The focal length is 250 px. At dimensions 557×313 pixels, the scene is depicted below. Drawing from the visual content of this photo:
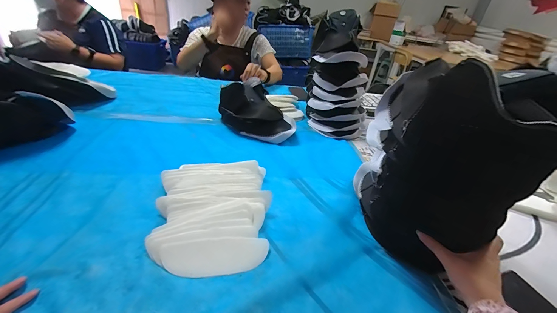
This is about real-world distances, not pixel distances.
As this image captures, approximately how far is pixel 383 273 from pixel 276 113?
530 mm

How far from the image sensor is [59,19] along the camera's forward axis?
5.908ft

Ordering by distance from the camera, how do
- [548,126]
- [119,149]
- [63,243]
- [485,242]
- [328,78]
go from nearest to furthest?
1. [548,126]
2. [485,242]
3. [63,243]
4. [119,149]
5. [328,78]

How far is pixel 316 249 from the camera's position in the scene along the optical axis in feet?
1.492

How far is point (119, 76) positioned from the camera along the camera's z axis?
3.899 ft

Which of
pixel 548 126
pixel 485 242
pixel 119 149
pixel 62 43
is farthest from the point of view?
pixel 62 43

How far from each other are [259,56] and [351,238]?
3.719 ft

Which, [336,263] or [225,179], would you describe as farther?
[225,179]

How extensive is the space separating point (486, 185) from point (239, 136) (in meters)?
0.597

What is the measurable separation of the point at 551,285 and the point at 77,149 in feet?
3.491

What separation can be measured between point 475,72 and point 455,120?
5.4 cm

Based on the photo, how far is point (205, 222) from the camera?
458mm

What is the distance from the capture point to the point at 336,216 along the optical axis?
1.744 feet

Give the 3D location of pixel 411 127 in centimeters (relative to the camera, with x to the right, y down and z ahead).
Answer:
(19.1, -4.2, 36.6)

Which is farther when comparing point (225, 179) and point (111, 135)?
point (111, 135)

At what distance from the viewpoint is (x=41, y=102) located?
0.648 m

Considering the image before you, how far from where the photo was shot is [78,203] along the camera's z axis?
501 millimetres

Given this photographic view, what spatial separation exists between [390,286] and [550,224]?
1.558ft

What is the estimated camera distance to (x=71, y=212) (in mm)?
480

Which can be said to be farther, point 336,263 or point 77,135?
point 77,135

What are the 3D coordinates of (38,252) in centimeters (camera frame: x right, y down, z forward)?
(-37.8, 15.2, 40.1)

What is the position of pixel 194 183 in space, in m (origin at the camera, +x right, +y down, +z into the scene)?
(-0.173, 0.055, 0.522)

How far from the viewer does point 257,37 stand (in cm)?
134.8
